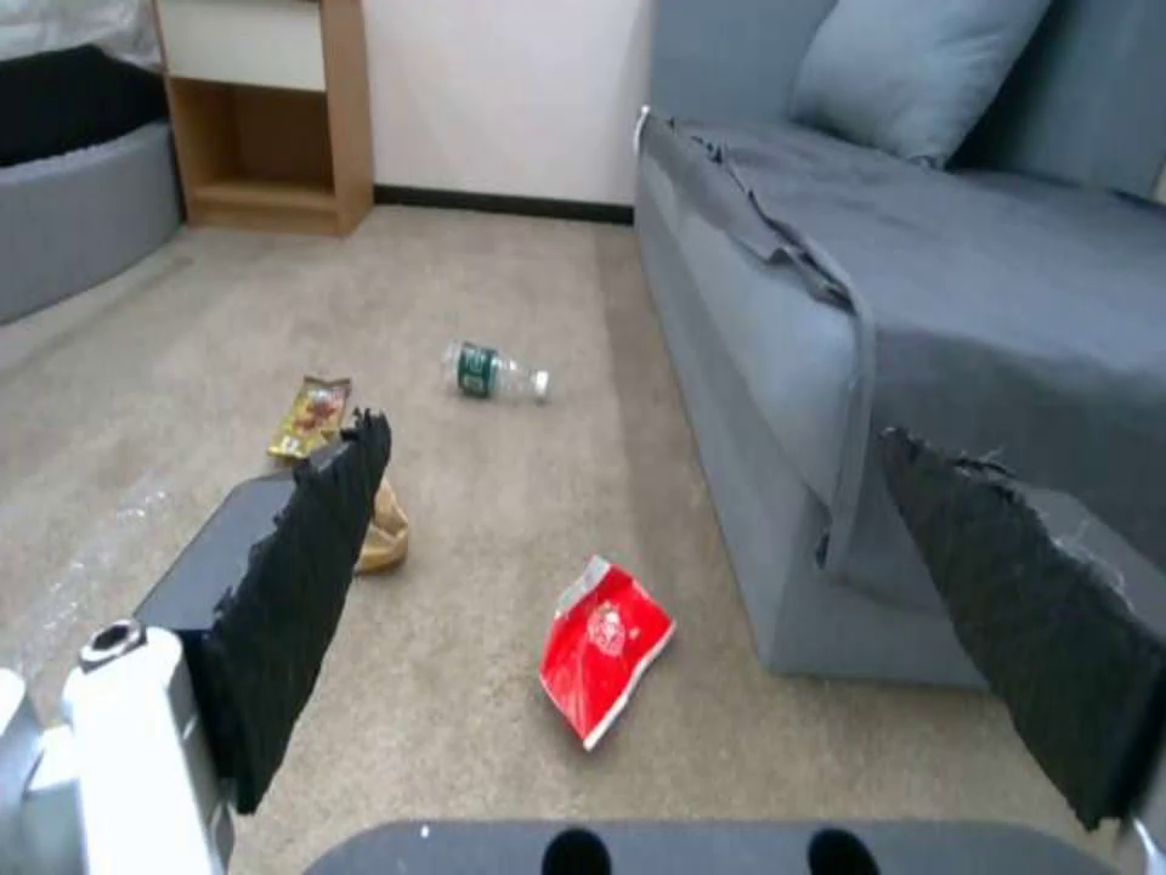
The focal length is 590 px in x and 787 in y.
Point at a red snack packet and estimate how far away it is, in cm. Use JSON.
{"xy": [609, 630], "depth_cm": 57.9}
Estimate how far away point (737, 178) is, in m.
0.80
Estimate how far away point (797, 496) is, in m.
0.53
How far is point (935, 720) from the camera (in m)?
0.59
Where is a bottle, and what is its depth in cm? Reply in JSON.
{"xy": [475, 368], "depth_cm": 95.9}
